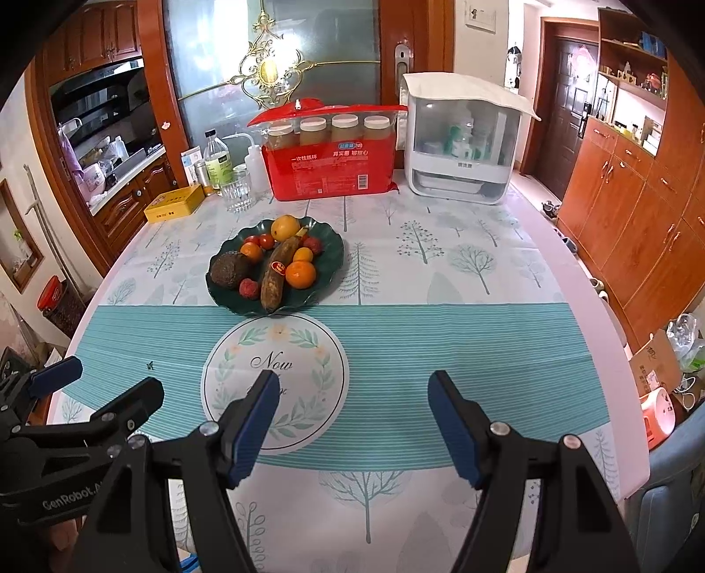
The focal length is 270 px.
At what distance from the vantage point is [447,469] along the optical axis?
0.794ft

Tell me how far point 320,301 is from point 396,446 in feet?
0.76

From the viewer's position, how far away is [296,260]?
1.372 feet

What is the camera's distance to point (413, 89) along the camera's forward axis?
0.39m

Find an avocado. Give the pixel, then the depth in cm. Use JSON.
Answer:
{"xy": [229, 269], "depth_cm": 37.7}

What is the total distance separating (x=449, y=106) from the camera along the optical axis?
1.372ft

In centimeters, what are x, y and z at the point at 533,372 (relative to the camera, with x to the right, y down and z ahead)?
(25.0, 9.6, 30.4)

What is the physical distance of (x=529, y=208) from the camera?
0.57m

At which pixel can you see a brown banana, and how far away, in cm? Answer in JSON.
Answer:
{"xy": [277, 275], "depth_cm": 38.6}

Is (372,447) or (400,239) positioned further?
(400,239)

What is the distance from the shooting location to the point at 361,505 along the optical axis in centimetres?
22.3

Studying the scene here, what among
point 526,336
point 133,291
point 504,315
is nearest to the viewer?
point 526,336

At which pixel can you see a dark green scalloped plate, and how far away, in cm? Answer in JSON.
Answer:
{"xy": [328, 269], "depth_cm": 42.0}

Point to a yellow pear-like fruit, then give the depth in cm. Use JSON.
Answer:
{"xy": [285, 227], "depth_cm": 45.1}

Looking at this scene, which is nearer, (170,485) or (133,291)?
(170,485)

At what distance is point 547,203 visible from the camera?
1.94 metres

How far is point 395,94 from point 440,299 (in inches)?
22.55

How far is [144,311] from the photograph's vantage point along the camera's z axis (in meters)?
0.40

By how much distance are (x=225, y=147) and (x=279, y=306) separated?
1.758 feet

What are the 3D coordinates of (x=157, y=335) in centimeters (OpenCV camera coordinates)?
(-33.2, 5.4, 36.7)

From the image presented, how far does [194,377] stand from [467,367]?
1.215 feet
